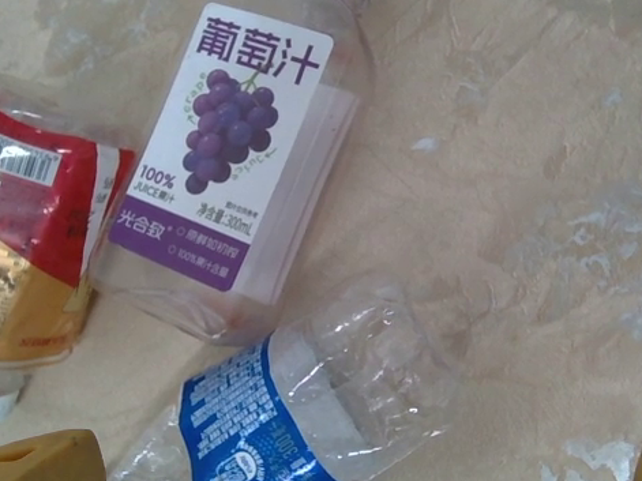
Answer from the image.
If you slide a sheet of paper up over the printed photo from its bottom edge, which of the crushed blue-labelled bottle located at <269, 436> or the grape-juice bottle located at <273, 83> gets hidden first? the crushed blue-labelled bottle
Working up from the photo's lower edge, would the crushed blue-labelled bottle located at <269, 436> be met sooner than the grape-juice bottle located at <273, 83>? yes
